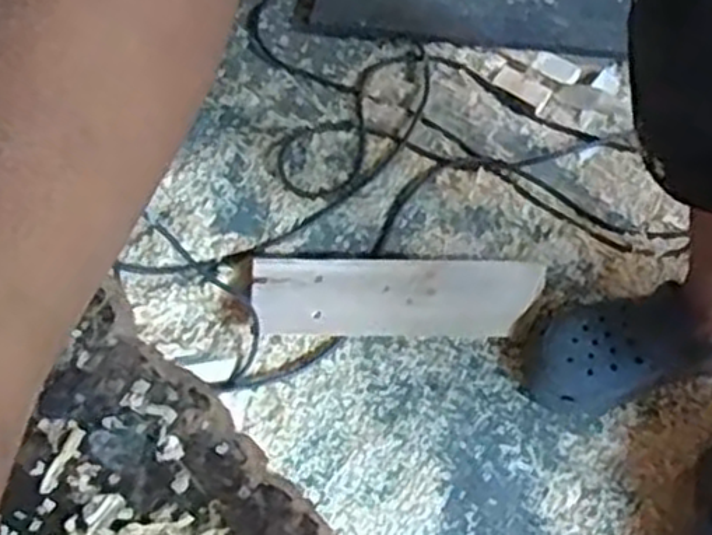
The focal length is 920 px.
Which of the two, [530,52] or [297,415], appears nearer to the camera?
[297,415]

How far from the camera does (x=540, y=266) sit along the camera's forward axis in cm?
113.3

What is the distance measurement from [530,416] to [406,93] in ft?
1.54

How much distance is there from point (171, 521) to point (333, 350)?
811 millimetres

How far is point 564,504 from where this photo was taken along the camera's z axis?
3.302 feet

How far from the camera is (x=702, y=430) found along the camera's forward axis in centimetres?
103.8

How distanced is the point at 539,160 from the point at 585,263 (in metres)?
0.16

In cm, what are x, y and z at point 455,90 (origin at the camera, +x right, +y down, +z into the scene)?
(13.5, -24.1, 125.2)

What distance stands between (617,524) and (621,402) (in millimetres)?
135

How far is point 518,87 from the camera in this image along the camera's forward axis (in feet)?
4.12

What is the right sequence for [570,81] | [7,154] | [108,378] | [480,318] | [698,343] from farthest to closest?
[570,81] > [480,318] > [698,343] > [108,378] > [7,154]

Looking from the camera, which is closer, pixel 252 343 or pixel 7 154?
pixel 7 154

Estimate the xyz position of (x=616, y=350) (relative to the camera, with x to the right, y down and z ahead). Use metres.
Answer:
(0.285, 0.091, 1.018)

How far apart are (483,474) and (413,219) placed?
333 mm

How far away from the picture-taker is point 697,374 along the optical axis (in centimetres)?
106.5

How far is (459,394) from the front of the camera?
3.487 ft

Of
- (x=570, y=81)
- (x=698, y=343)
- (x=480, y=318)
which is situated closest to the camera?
(x=698, y=343)

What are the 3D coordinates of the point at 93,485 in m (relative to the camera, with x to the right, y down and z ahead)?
(-0.082, 0.068, 0.283)

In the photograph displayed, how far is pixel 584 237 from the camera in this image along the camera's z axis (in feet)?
3.78

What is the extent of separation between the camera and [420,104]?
1246 mm

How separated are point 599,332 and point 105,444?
0.82 metres

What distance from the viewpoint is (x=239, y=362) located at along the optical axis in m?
1.08
